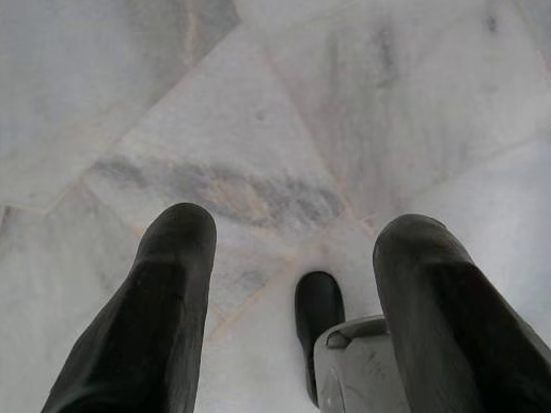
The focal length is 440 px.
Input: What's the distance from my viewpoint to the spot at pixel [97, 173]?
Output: Roughly 66.2 centimeters
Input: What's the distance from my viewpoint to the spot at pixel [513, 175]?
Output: Roughly 64.8 centimeters
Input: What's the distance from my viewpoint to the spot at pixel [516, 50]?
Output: Roughly 66.9 centimeters
